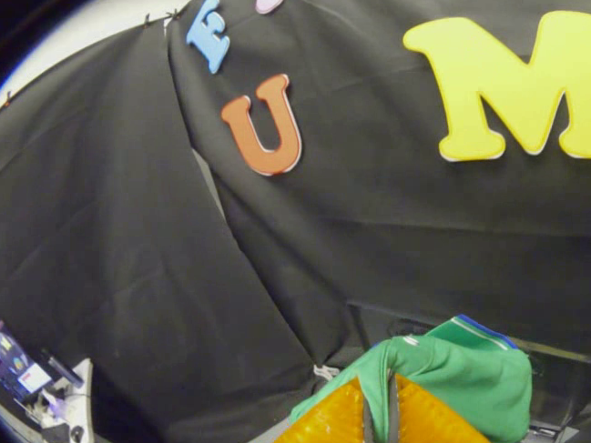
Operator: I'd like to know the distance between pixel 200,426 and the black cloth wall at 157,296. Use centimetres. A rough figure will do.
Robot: 82 cm.
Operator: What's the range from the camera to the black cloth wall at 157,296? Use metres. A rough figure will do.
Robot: 1.01 m.
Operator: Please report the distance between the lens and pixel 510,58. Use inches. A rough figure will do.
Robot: 11 in.
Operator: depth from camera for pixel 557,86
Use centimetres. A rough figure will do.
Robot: 26 cm.
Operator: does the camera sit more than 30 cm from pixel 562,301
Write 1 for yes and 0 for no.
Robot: 1
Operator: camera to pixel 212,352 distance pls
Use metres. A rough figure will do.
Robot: 1.09 m.
